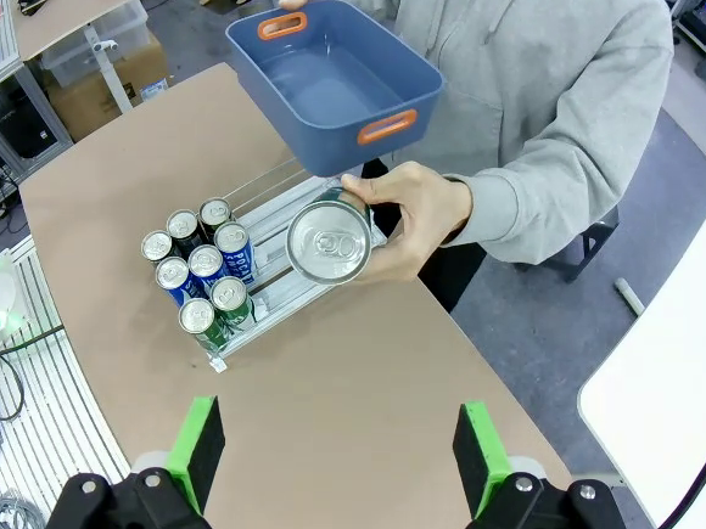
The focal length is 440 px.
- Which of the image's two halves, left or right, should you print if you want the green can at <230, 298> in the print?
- left
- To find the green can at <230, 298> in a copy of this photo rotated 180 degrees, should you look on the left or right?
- right
